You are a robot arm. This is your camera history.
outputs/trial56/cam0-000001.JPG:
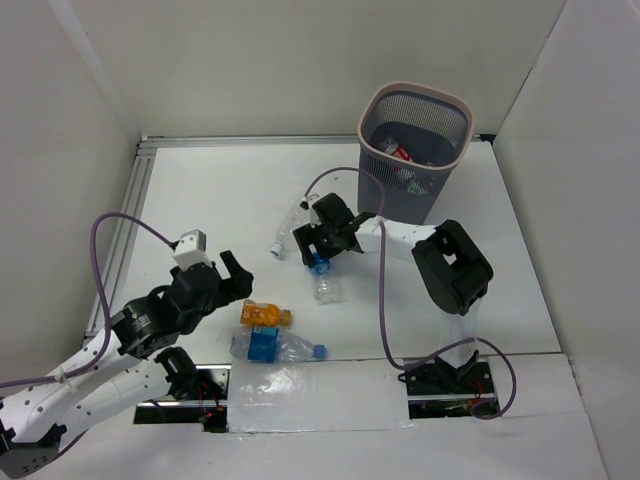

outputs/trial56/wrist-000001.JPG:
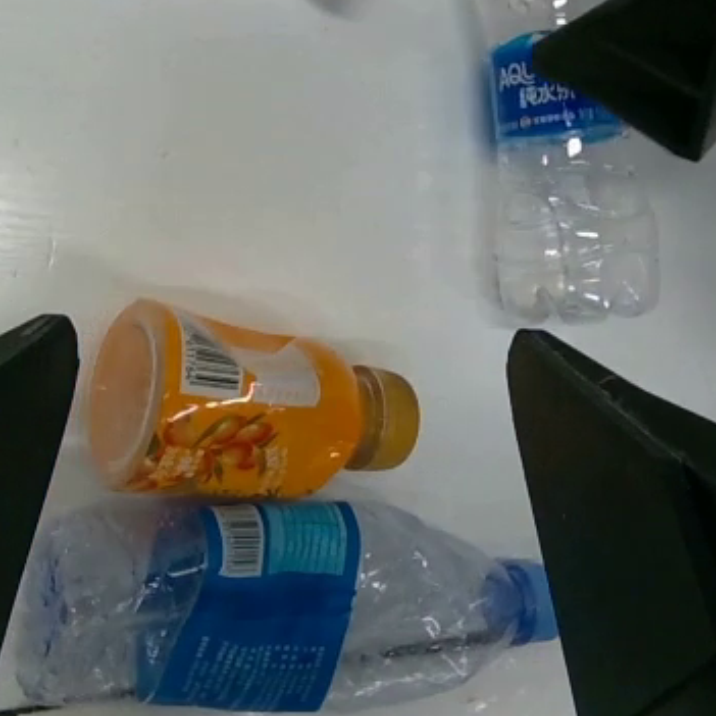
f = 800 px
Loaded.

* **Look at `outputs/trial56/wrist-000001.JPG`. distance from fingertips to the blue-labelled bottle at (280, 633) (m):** 0.167
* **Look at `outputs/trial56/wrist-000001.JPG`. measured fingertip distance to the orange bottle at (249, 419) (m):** 0.107
